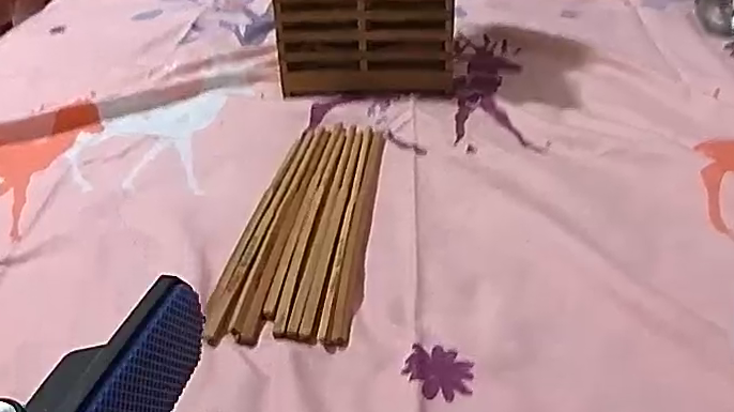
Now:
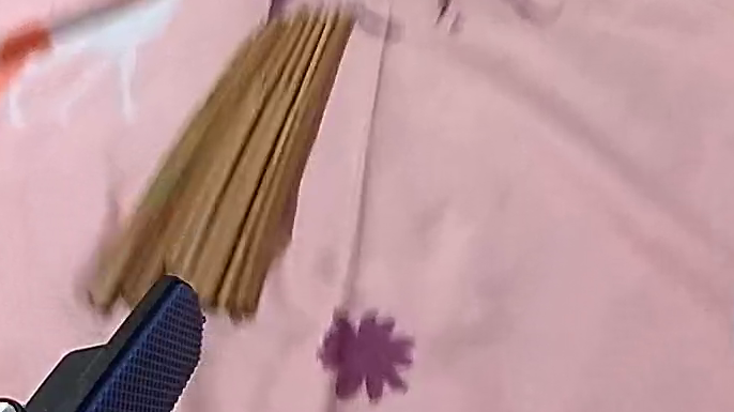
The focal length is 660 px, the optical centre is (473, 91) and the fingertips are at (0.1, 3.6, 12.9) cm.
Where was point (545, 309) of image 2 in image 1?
[561, 345]
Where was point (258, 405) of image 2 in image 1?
[360, 404]
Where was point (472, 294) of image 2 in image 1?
[507, 336]
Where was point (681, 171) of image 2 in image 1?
[648, 262]
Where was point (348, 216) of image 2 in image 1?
[408, 283]
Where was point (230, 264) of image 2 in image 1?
[321, 313]
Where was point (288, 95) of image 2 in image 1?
[343, 191]
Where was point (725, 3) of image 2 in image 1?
[677, 145]
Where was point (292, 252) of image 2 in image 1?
[367, 305]
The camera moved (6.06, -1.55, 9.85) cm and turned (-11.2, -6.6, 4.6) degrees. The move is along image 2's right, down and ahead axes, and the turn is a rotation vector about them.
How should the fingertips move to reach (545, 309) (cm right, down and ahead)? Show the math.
Same point in image 1: (561, 345)
Lens distortion: too large to triangulate
Depth by eye ≈ 20.8 cm
Right of the camera ≈ 2.4 cm
Down from the camera ≈ 7.2 cm
From the fingertips = (right, down, depth) − fingertips = (2.4, 7.2, 20.8) − (0.1, 3.6, 12.9) = (2.3, 3.6, 7.9) cm
Between the fingers? no
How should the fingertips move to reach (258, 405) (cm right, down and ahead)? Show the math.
Same point in image 1: (360, 404)
Lens distortion: too large to triangulate
Depth by eye ≈ 18.5 cm
Right of the camera ≈ -6.9 cm
Down from the camera ≈ 10.0 cm
From the fingertips = (right, down, depth) − fingertips = (-6.9, 10.0, 18.5) − (0.1, 3.6, 12.9) = (-7.0, 6.4, 5.6) cm
Between the fingers? no
